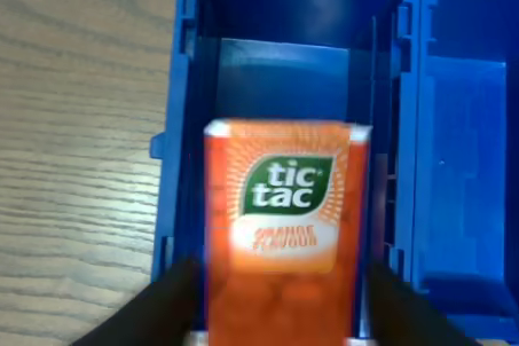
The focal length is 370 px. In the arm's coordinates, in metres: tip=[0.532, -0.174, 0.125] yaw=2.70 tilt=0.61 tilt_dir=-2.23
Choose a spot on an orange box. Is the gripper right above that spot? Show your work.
Orange box: at (288, 209)
Going straight down, the gripper lands at: (274, 278)
Error right in the image ~ 0.001 m
Error up in the image ~ 0.019 m
Image right, in the arm's axes = (cos(yaw), sin(yaw)) = (cos(2.70), sin(2.70)) = (-0.904, 0.427)
Image up, in the arm's axes = (-sin(yaw), cos(yaw)) = (-0.427, -0.904)
Move = error right * image right + error up * image up = 0.001 * (-0.904, 0.427) + 0.019 * (-0.427, -0.904) = (-0.009, -0.017) m
Target = tip + move = (0.532, -0.174) + (-0.009, -0.017) = (0.523, -0.191) m
Distance to move = sqrt((-0.009)**2 + (-0.017)**2) = 0.019 m
Lined up (within 0.02 m)? 0.019 < 0.02, so yes
